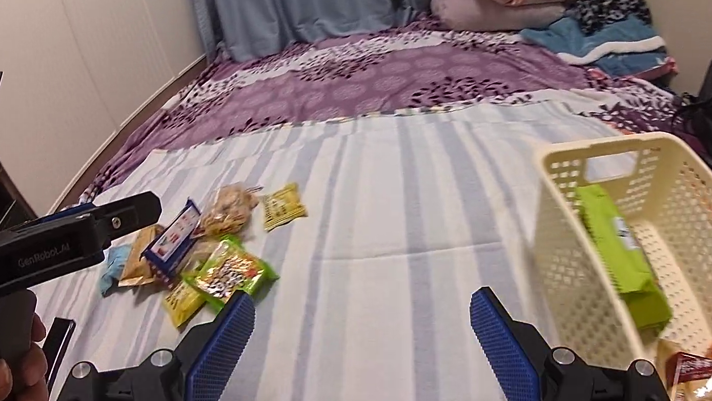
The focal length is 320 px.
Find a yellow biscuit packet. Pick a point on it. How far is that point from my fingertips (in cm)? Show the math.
Where the fingertips would meet: at (365, 293), depth ≈ 12.9 cm
Yellow biscuit packet: at (282, 207), depth ≈ 37.4 cm
Ahead = object depth − fingertip depth = 37.4 − 12.9 = 24.5 cm
Right of the fingertips ≈ -9.9 cm
Down from the fingertips ≈ -3.5 cm
Total distance = √(ahead² + right² + down²) = √(24.5² + (-9.9)² + (-3.5)²) = 26.7 cm
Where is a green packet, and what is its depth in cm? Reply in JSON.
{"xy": [230, 270], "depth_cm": 28.7}
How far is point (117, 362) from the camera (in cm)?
25.0
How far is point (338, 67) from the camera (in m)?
1.02
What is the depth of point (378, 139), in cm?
50.0
